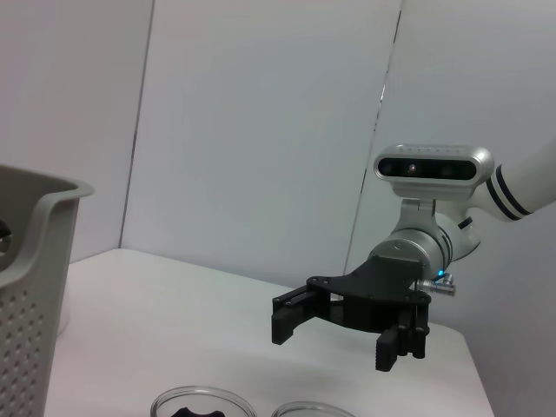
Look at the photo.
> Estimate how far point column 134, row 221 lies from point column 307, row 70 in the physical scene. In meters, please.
It comes to 0.391 meters.
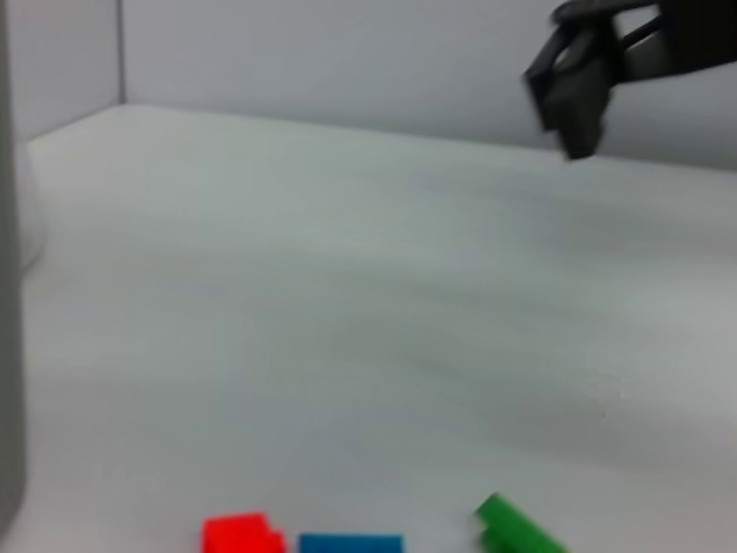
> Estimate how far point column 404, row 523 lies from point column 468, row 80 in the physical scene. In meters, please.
It comes to 0.545 meters.
